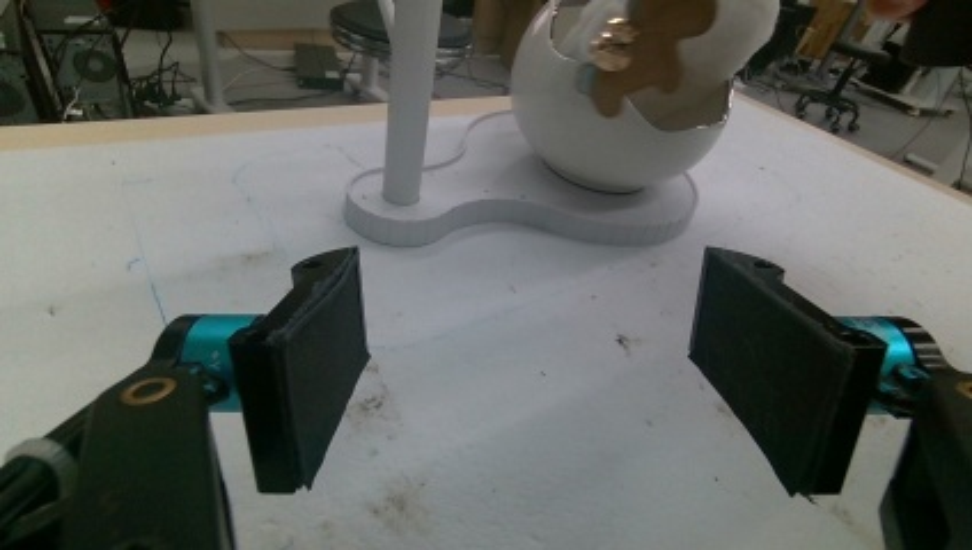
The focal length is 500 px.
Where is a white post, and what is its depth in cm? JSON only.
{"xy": [413, 33], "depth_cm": 21.2}
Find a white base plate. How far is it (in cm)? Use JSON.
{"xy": [494, 189], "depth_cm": 29.2}
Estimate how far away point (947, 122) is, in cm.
334.4
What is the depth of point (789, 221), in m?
0.392
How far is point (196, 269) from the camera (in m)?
0.209
